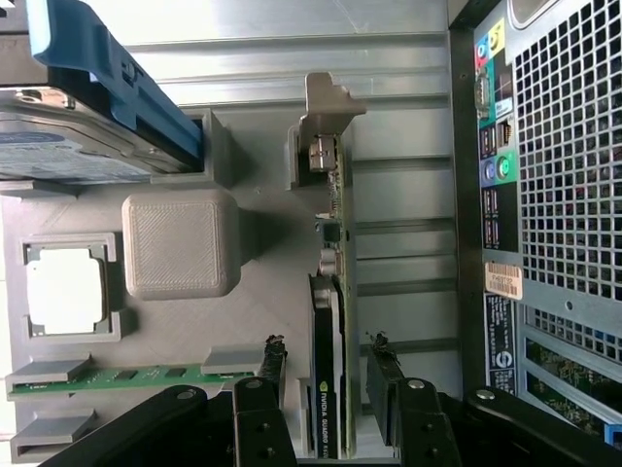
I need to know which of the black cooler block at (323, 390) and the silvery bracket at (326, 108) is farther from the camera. The black cooler block.
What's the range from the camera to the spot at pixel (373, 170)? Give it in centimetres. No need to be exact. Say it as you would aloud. Twenty-five centimetres.
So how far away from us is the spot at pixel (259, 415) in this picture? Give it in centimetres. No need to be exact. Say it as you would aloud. Nine centimetres.
